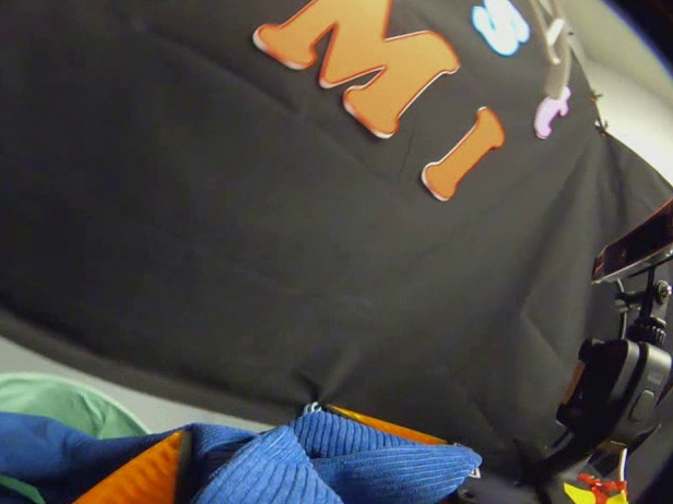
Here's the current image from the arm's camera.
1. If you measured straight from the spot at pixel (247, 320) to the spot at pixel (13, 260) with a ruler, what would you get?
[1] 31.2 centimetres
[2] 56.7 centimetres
[2]
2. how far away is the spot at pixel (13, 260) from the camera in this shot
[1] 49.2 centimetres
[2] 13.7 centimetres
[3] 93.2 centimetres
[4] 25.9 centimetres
[1]
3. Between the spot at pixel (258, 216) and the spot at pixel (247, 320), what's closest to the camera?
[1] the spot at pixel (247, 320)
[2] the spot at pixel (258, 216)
[2]
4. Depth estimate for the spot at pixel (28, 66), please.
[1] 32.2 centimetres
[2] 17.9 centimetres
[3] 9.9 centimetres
[1]
